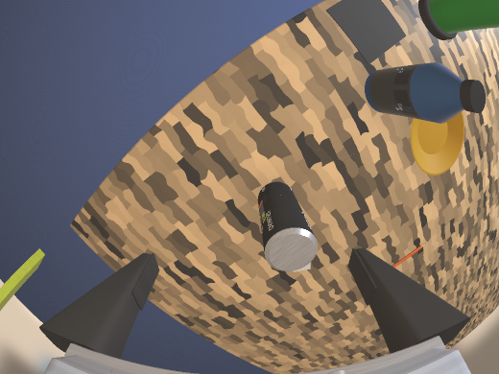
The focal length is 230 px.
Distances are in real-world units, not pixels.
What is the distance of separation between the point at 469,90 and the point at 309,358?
0.713 m

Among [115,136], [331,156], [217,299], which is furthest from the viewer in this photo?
[115,136]

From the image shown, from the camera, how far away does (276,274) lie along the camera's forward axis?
39.0cm

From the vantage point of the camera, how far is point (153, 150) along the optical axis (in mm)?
305

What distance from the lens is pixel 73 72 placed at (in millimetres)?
1034

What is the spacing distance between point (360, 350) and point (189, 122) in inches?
30.67

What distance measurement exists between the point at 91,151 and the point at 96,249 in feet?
3.881

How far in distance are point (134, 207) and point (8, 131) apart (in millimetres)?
2083

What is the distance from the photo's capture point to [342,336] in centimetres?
48.8

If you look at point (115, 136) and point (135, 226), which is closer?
point (135, 226)

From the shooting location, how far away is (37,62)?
0.963 m

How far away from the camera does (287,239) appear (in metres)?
0.204

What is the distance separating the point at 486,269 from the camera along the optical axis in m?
0.455

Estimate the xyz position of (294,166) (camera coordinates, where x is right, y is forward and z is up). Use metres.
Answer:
(0.063, 0.318, 0.029)

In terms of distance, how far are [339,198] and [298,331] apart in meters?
0.349

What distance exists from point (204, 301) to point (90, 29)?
1.613 metres

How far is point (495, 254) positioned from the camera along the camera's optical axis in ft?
1.424

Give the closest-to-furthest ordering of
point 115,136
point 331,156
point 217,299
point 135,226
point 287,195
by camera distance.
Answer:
point 287,195
point 331,156
point 135,226
point 217,299
point 115,136

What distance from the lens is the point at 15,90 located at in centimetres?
100.4

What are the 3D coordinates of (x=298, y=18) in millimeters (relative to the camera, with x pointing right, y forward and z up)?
(65, 243, 226)

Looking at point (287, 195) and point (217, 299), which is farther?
point (217, 299)

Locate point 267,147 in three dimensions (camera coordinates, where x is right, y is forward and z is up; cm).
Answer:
(2.4, 30.8, 5.4)
